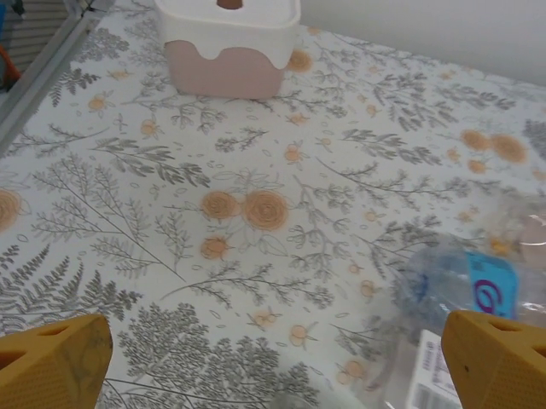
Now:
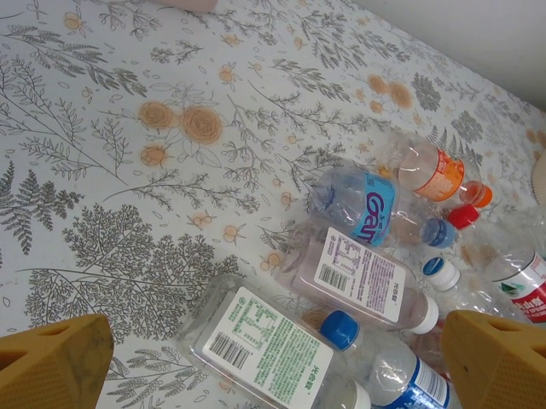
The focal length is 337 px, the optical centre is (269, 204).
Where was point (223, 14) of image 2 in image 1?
[288, 96]
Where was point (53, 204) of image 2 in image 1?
[112, 305]
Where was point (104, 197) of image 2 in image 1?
[161, 295]
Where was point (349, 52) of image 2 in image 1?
[433, 110]
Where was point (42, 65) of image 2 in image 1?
[118, 169]
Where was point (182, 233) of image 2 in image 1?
[241, 336]
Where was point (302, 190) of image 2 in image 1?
[387, 277]
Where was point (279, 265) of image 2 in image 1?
[361, 377]
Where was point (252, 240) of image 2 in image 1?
[326, 343]
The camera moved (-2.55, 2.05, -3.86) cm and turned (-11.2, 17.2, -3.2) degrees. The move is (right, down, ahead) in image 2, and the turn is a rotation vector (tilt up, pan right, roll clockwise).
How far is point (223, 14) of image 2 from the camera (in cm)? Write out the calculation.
Match in image 1: (288, 96)
Lens distortion: small
With the camera's turn undone = (288, 96) rotated by (11.2, -17.2, 3.2) degrees = (191, 11)
Parallax in x = 191 - 223 = -32 px
Pixels from centre = 191 - 269 = -78 px
Depth = (focal length · move right - pixels from centre · move ahead) / parallax = (337 · (-2.55) - (-78) · (-3.86)) / (-32) = (-859.35 - 301.08) / (-32) = -1160.43 / (-32) = 36.3 cm
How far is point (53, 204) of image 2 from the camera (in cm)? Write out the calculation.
Match in image 1: (112, 305)
Lens distortion: small
With the camera's turn undone = (112, 305) rotated by (11.2, -17.2, 3.2) degrees = (-31, 236)
Parallax in x = -31 - 53 = -84 px
Pixels from centre = -31 - 269 = -300 px
Depth = (focal length · move right - pixels from centre · move ahead) / parallax = (337 · (-2.55) - (-300) · (-3.86)) / (-84) = (-859.35 - 1158) / (-84) = -2017.35 / (-84) = 24.0 cm
